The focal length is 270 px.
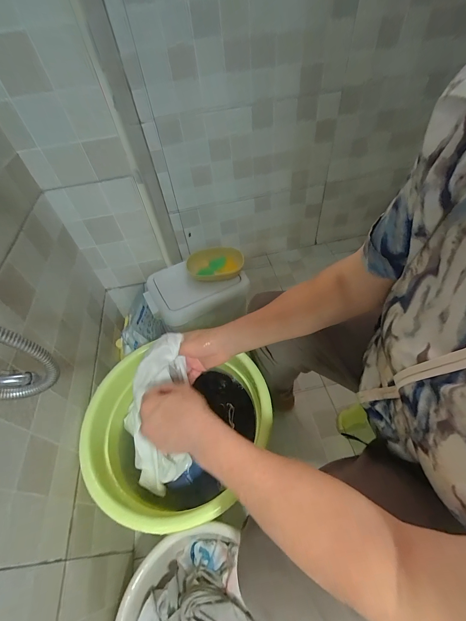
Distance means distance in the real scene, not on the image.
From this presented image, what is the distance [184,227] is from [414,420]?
1.005 m

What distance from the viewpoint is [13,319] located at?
0.418 metres

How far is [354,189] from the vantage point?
1.192 meters

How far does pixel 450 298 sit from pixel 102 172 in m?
0.635

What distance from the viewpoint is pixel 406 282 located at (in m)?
0.291

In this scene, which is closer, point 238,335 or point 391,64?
point 238,335

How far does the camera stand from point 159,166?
3.543 feet

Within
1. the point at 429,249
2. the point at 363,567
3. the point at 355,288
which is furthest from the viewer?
the point at 355,288

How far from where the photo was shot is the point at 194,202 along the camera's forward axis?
1.038 metres

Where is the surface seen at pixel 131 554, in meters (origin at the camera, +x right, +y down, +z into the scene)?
(-0.236, 0.568, 0.623)

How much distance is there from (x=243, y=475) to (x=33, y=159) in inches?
26.19

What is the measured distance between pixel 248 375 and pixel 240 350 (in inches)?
6.30

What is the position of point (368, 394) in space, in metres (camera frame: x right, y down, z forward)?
(0.195, 0.121, 0.386)

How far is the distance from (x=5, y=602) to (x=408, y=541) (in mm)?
442

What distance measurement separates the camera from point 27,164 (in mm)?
541

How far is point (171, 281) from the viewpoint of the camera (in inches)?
27.56

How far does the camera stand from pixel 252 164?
1.011 metres

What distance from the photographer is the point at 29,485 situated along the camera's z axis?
0.376 meters

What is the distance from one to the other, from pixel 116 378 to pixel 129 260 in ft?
1.079

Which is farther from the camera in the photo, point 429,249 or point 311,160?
point 311,160

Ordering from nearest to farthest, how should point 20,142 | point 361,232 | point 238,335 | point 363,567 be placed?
point 363,567 → point 238,335 → point 20,142 → point 361,232

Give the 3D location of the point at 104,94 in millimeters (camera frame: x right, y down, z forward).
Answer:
(-221, -370, 465)

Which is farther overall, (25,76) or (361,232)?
(361,232)
